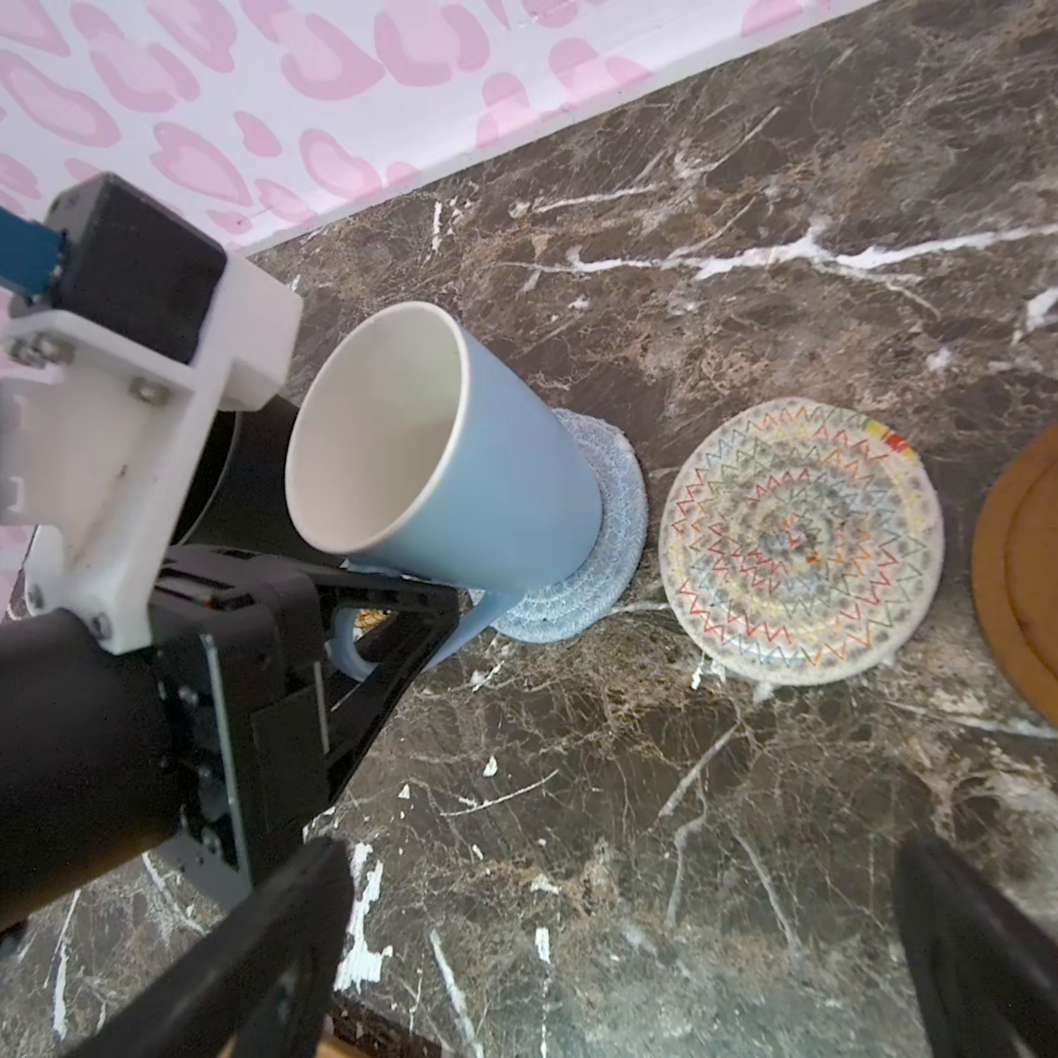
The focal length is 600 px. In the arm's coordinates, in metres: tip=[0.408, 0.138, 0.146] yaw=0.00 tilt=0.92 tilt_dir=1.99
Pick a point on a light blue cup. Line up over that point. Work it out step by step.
Light blue cup: at (443, 482)
Spot straight below the gripper: (794, 805)
Error right in the picture: about -0.067 m
Error up in the picture: about 0.086 m
Picture right, in the arm's axes = (cos(yaw), sin(yaw)) = (cos(0.00), sin(0.00)) = (1.000, 0.000)
Picture up, in the arm's axes = (-sin(yaw), cos(yaw)) = (0.000, 1.000)
Move = error right * picture right + error up * picture up = -0.067 * (1.000, 0.000) + 0.086 * (0.000, 1.000) = (-0.067, 0.086) m
New position = tip + move = (0.408, 0.138) + (-0.067, 0.086) = (0.341, 0.224) m
Distance to move = sqrt((-0.067)^2 + 0.086^2) = 0.109 m
Lined up before moving (within 0.02 m)? 0.109 >= 0.02, so no
